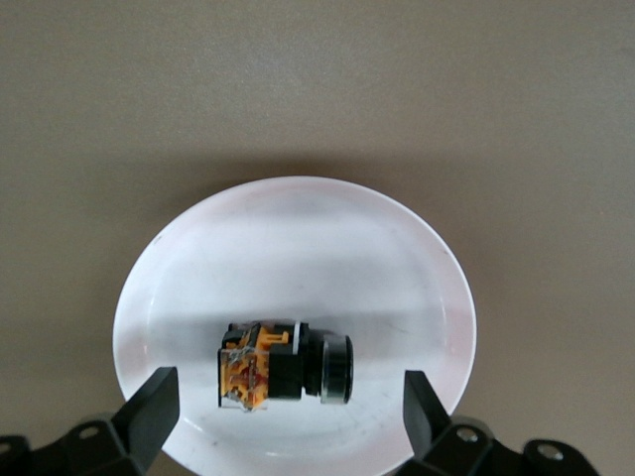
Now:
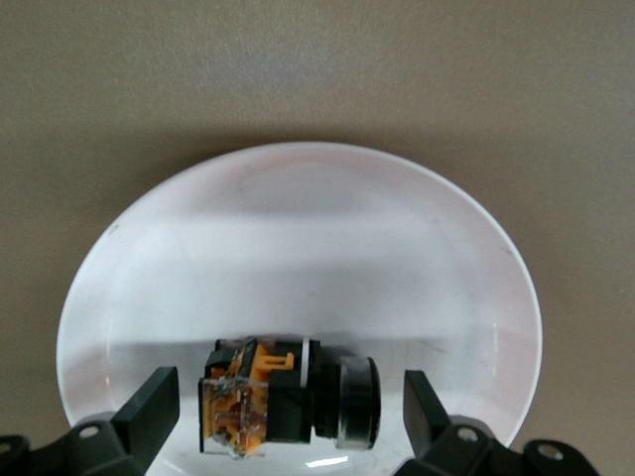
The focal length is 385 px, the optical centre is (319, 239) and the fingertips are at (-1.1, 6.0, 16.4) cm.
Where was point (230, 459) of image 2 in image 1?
[241, 412]
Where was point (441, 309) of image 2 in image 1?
[400, 298]
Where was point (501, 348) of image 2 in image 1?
[448, 328]
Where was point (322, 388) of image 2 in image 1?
[309, 357]
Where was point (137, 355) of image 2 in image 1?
[169, 334]
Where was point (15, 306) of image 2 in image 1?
[79, 301]
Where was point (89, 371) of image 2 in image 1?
[134, 348]
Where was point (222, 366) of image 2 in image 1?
[235, 341]
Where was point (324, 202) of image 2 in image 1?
[309, 217]
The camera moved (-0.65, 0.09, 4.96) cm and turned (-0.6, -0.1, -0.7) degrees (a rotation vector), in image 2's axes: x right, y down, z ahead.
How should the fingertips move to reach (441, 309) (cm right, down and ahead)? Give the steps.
In image 1: (400, 298)
Lens distortion: small
With the camera's turn undone = (400, 298) rotated by (0.6, 0.1, 0.7) degrees = (400, 295)
Shift in x = 400 - 441 = -41 px
Pixels from centre = 400 - 319 = 81 px
Depth = (focal length * move right - pixels from centre * move ahead) / shift = (385 * (-0.65) - 81 * 4.96) / (-41) = (-250.25 - 401.76) / (-41) = -652.01 / (-41) = 15.9 cm
Right of the camera = (x - centre x) * depth / focal length = (441 - 319) * 15.9 / 385 = 5.0 cm
Down from the camera = (y - centre y) * depth / focal length = (309 - 239) * 15.9 / 385 = 2.9 cm
From the fingertips = (right, down, depth) - fingertips = (5.0, 2.9, 15.9) - (-1.1, 6.0, 16.4) = (6.1, -3.1, -0.5) cm
Between the fingers? no
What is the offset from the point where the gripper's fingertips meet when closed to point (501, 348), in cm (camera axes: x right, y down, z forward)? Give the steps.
In image 1: (448, 328)
Lens distortion: small
With the camera's turn undone = (448, 328) rotated by (0.6, 0.1, 0.7) degrees = (447, 325)
Shift in x = 447 - 501 = -54 px
Pixels from centre = 447 - 319 = 128 px
Depth = (focal length * move right - pixels from centre * move ahead) / shift = (385 * (-0.65) - 128 * 4.96) / (-54) = (-250.25 - 634.88) / (-54) = -885.13 / (-54) = 16.4 cm
Right of the camera = (x - centre x) * depth / focal length = (501 - 319) * 16.4 / 385 = 7.8 cm
Down from the camera = (y - centre y) * depth / focal length = (348 - 239) * 16.4 / 385 = 4.6 cm
From the fingertips = (right, down, depth) - fingertips = (7.8, 4.6, 16.4) - (-1.1, 6.0, 16.4) = (8.9, -1.4, 0.0) cm
Between the fingers? no
